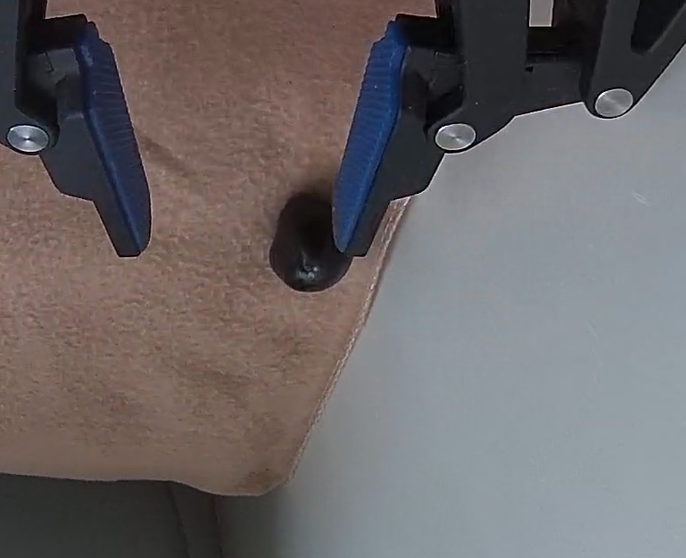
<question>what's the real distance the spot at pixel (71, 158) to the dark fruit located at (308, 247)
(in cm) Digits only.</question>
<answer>7.8</answer>
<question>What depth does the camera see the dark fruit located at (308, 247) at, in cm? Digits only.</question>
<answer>15.0</answer>
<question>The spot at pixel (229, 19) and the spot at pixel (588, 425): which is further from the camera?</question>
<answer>spot at pixel (229, 19)</answer>
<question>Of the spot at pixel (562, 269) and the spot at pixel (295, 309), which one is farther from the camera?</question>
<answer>spot at pixel (295, 309)</answer>
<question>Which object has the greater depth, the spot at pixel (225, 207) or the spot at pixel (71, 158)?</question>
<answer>spot at pixel (225, 207)</answer>
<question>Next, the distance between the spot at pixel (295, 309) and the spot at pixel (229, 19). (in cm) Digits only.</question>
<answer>9.5</answer>
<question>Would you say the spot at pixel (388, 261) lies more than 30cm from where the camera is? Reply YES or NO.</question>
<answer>NO</answer>
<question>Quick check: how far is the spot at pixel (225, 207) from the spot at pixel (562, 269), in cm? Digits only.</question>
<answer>9.4</answer>
